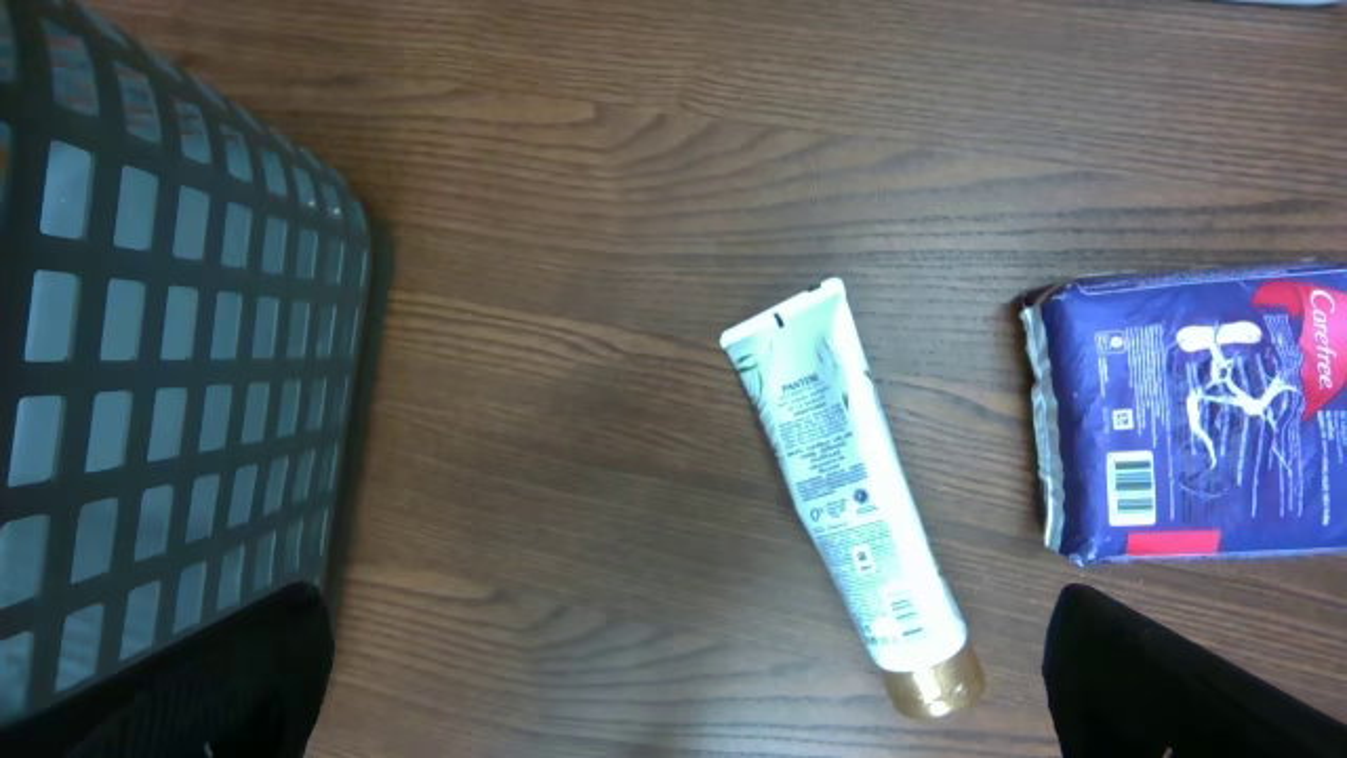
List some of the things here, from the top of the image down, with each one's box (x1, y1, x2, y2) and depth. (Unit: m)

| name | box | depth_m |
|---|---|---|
| gray plastic basket | [0, 0, 391, 722] | 0.239 |
| purple sanitary pad pack | [1021, 265, 1347, 564] | 0.292 |
| white tube | [722, 278, 981, 716] | 0.344 |

